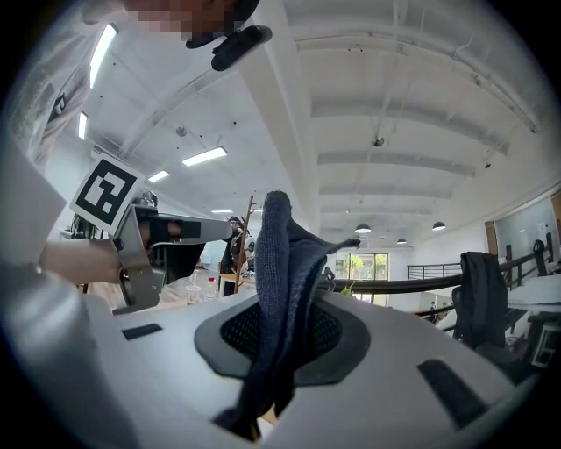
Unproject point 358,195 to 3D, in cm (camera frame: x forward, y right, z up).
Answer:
(407.5, 249.5, 96.3)

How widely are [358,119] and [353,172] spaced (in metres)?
1.567

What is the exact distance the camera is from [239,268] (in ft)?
3.700

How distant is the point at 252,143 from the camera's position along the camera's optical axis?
276.7 centimetres

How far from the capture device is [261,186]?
14.427ft

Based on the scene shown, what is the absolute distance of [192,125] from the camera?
214.7cm

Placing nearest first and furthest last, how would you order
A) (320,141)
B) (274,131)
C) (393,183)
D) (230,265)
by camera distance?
(274,131), (230,265), (320,141), (393,183)

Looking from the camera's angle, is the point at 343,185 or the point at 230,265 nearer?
the point at 230,265

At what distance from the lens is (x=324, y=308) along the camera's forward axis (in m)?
0.071

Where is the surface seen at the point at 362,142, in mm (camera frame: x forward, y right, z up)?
(2401, 1729, 1789)

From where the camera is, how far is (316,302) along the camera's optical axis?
78 mm

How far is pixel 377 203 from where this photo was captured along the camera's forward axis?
14.140 feet

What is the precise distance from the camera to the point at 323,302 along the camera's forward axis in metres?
0.078

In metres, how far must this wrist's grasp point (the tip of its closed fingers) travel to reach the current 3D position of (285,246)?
0.042

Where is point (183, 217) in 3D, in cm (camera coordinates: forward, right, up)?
(12.7, -11.2, 0.6)

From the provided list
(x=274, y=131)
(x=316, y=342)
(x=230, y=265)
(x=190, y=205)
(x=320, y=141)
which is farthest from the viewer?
(x=190, y=205)

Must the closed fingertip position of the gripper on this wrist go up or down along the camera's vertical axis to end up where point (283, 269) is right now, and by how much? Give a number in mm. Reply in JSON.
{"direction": "up", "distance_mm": 23}

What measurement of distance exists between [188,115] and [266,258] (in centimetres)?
346.0

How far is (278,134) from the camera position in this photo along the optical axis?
3.459ft

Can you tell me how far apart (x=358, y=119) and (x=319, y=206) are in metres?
3.443

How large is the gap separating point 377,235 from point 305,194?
5510 mm

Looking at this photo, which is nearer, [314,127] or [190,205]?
[314,127]

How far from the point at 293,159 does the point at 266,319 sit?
1502 mm

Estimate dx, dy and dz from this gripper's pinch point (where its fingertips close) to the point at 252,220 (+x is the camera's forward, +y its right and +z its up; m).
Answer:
(5.974, -1.480, 0.200)

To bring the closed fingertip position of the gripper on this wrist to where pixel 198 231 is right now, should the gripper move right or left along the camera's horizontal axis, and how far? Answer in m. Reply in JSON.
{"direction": "left", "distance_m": 0.094}

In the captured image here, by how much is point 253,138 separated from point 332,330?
10.887 ft

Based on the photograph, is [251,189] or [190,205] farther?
[190,205]
